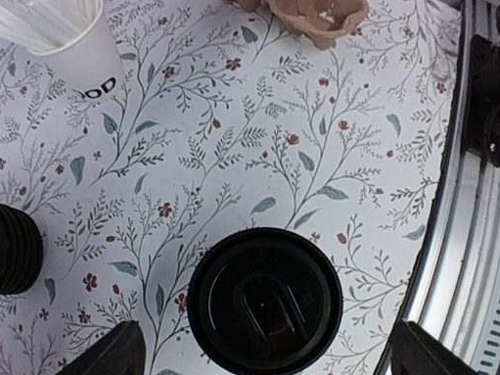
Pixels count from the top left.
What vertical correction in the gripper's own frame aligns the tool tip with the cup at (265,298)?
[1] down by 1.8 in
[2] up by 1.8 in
[1]
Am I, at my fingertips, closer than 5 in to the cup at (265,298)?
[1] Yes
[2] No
[1]
